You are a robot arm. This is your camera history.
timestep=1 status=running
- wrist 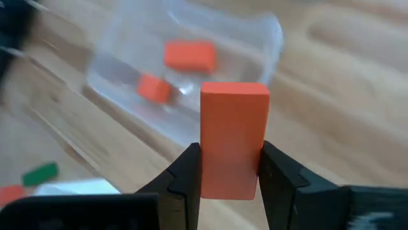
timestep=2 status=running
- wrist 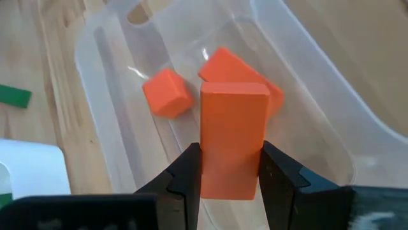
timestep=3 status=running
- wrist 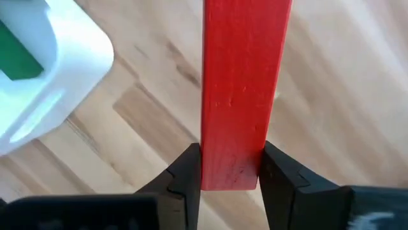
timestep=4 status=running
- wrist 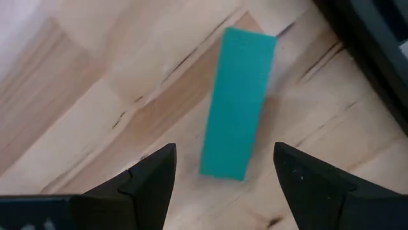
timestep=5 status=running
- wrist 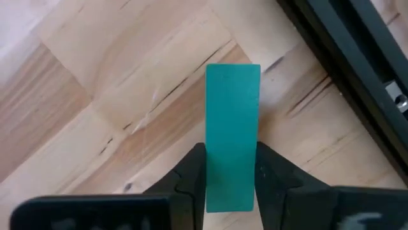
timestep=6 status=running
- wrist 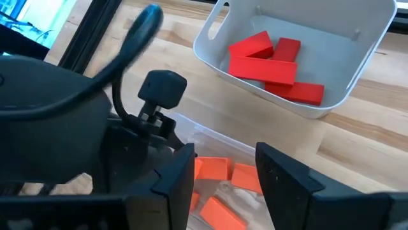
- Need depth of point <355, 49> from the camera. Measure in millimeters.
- 281 millimeters.
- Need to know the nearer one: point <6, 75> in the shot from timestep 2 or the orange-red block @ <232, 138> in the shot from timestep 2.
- The orange-red block @ <232, 138> in the shot from timestep 2.
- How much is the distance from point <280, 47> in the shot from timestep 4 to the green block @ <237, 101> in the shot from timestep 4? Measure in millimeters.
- 40 millimeters.
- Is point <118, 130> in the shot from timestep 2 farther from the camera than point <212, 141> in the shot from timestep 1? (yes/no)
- Yes.
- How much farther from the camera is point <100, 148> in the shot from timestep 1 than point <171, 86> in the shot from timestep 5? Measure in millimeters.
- 228 millimeters.
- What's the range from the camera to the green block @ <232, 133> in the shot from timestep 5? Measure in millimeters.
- 95 millimeters.
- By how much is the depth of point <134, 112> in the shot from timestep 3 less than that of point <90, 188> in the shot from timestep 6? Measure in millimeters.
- 192 millimeters.
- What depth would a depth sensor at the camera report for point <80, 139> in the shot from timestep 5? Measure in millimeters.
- 117 millimeters.
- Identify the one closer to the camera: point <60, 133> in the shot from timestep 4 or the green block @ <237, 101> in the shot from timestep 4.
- The green block @ <237, 101> in the shot from timestep 4.
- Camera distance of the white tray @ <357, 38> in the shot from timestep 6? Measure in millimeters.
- 278 millimeters.
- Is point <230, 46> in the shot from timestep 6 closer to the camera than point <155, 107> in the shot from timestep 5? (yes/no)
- No.
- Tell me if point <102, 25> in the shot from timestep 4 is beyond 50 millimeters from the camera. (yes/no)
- Yes.
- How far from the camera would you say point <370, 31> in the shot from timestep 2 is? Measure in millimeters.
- 158 millimeters.
